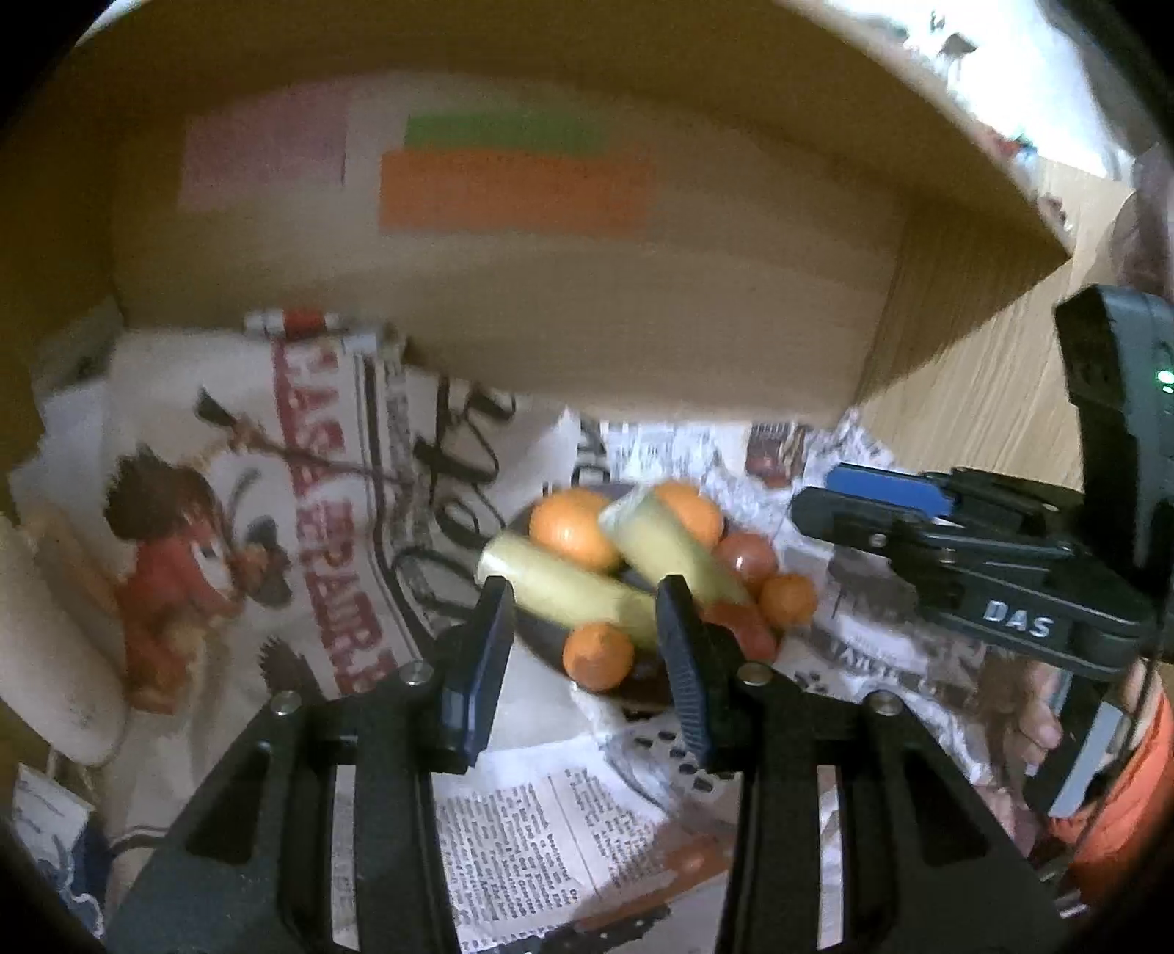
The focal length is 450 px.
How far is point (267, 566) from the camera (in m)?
0.221
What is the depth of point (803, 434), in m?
0.493
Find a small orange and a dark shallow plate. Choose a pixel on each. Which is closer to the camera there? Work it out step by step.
Small orange: at (698, 514), depth ≈ 27.9 cm
Dark shallow plate: at (646, 690), depth ≈ 21.1 cm
Compare the depths: 21.1 < 27.9
Closer: dark shallow plate
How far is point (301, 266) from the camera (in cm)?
26.1
